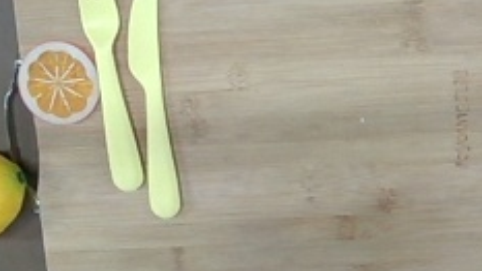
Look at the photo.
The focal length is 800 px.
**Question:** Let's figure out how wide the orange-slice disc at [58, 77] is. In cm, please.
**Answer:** Around 5.7 centimetres.

